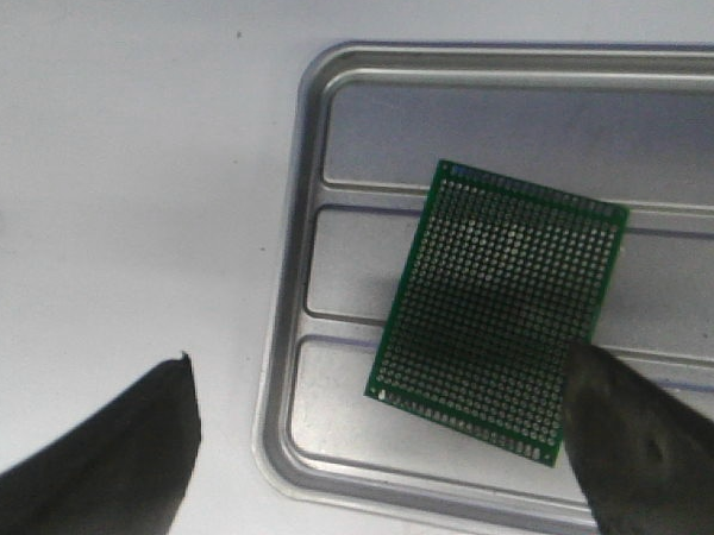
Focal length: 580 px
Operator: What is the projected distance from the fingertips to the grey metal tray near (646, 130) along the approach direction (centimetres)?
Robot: 8.7
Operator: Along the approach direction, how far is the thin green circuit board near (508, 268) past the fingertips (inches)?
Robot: 2.9
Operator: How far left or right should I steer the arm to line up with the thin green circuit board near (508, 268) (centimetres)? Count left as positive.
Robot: -4.1
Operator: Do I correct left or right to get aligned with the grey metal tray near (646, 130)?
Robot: right
